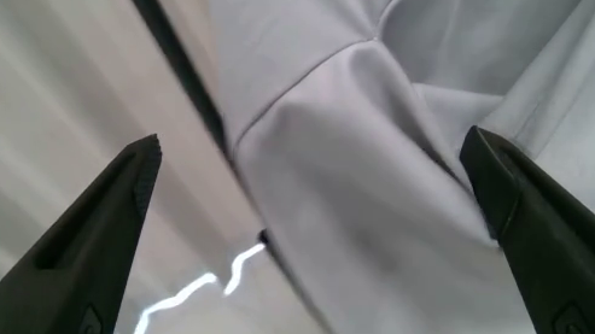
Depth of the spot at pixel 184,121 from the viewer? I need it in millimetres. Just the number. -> 1093
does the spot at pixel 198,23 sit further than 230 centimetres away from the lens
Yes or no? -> no
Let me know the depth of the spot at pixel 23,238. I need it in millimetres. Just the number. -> 1011
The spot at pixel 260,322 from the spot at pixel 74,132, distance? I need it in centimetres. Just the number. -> 77.5
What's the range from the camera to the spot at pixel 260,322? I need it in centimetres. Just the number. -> 122.1
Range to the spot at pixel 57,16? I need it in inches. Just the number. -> 31.5
